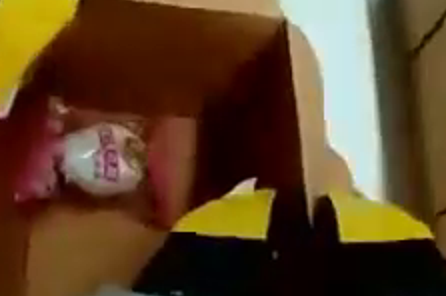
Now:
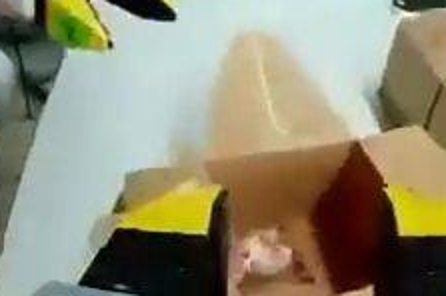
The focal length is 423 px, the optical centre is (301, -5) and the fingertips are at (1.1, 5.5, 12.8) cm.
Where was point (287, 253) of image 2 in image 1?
[131, 174]
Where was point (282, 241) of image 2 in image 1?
[133, 153]
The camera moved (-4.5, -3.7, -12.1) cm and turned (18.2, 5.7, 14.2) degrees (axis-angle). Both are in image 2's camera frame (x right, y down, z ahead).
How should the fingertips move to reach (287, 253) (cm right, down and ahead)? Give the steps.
Match in image 1: (131, 174)
Lens distortion: too large to triangulate
Estimated depth ≈ 22.9 cm
Right of the camera ≈ -0.9 cm
Down from the camera ≈ 16.1 cm
From the fingertips = (right, down, depth) - fingertips = (-0.9, 16.1, 22.9) - (1.1, 5.5, 12.8) = (-2.0, 10.6, 10.1) cm
If I closed now, would that point be between the fingertips? no
